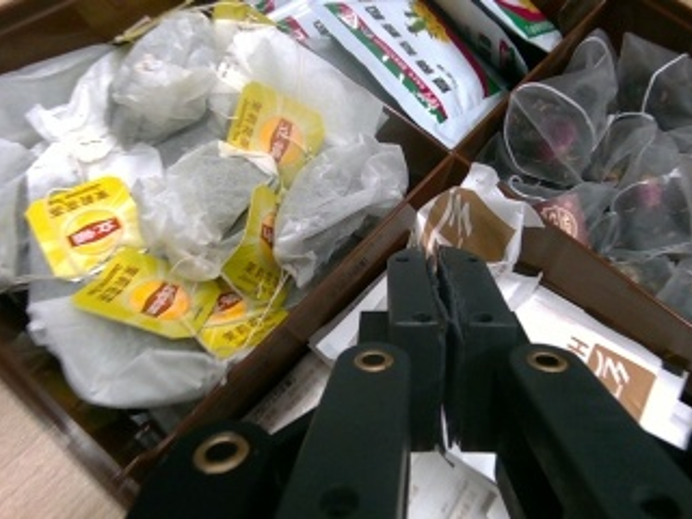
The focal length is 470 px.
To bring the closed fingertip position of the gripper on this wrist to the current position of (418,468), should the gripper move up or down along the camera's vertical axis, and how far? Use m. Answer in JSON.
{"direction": "down", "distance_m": 0.056}

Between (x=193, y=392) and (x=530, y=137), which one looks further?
(x=530, y=137)

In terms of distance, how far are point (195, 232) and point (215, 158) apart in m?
0.034

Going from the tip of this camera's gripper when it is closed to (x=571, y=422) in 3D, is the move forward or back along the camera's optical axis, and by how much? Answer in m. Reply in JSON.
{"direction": "back", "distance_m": 0.055}

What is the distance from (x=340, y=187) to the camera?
144 mm

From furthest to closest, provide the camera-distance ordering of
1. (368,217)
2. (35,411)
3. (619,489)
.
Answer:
(368,217), (35,411), (619,489)

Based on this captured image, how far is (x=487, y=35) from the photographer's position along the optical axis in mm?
189

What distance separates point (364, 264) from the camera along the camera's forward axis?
14.8cm

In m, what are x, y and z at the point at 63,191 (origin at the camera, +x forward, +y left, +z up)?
(0.152, 0.088, 0.021)

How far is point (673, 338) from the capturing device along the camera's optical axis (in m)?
0.140

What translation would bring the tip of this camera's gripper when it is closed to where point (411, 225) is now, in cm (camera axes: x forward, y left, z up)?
(4.7, -0.3, 1.8)

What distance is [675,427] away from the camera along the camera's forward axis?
141 millimetres

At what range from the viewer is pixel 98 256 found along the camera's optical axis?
14.3 cm

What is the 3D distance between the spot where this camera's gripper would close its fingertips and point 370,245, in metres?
0.035

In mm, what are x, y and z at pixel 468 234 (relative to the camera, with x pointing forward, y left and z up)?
(137, -36, 7)

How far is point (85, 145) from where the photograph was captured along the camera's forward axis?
0.526 feet

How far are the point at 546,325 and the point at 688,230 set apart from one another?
0.060m

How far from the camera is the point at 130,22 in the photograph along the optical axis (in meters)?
0.174

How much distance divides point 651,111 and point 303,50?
142 mm

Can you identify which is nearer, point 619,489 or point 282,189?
point 619,489

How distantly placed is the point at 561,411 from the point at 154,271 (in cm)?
12.0

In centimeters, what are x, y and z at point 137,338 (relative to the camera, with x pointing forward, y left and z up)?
(12.6, 5.4, -2.1)

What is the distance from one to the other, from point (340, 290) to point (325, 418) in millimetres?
86

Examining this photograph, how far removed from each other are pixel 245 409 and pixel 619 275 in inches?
4.75

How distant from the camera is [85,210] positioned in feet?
0.493

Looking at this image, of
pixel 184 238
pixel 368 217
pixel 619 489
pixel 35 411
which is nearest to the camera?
pixel 619 489
